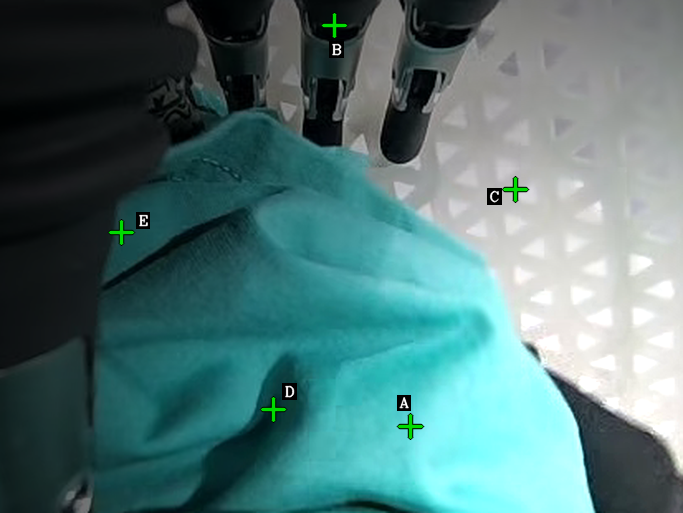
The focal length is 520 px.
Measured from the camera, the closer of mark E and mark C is mark E.
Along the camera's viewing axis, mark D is 8 cm out.
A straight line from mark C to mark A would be 9 cm long.
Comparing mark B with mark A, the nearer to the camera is mark A.
